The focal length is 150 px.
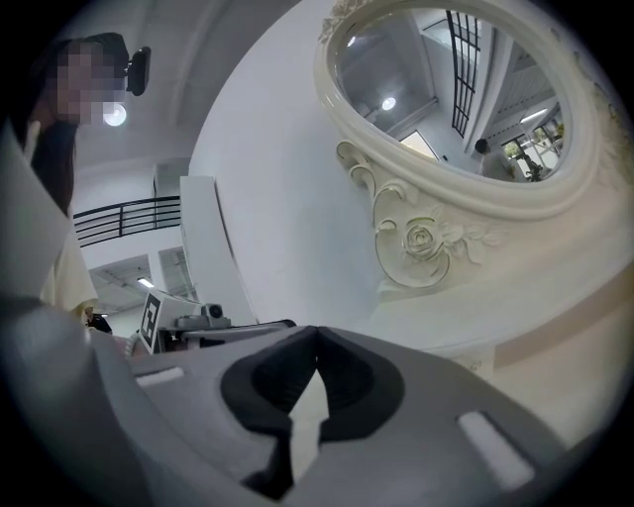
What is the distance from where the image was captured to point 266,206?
1.789 feet

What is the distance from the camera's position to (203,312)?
150 millimetres

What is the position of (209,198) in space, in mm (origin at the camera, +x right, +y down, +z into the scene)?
(-763, -386, 891)

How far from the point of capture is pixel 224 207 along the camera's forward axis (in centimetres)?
88.1

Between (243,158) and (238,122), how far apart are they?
280mm

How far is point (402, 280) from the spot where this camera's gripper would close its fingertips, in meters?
0.21

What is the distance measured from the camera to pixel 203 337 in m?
0.10

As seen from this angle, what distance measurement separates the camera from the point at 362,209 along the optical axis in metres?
0.31

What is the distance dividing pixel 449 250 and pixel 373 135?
225 millimetres

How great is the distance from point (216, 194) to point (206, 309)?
111.2 cm

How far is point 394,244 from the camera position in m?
0.25

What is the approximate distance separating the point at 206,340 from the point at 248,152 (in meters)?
0.76

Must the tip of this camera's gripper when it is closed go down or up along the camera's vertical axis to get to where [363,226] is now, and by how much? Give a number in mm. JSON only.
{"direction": "up", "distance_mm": 112}

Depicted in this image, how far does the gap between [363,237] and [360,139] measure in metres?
0.20

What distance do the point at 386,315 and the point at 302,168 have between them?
16.51 inches

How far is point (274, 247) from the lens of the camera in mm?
559

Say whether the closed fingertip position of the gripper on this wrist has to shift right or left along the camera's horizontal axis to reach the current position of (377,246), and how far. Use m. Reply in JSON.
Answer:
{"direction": "right", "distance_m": 0.116}

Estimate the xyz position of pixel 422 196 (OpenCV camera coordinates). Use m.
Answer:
(0.166, -0.090, 0.201)

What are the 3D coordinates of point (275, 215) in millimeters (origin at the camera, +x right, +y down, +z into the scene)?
(-150, -136, 517)

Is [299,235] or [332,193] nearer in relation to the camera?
[332,193]

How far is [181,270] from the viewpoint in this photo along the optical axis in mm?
3245

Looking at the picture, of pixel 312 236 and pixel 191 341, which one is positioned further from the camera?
pixel 312 236

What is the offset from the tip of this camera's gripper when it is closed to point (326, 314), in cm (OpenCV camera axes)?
(3.4, 13.7, 33.9)

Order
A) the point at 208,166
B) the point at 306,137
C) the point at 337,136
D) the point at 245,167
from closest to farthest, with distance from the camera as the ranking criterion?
the point at 337,136 < the point at 306,137 < the point at 245,167 < the point at 208,166

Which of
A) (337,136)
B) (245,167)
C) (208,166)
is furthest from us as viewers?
(208,166)

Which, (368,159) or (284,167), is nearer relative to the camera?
(368,159)

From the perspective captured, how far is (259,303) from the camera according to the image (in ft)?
2.54
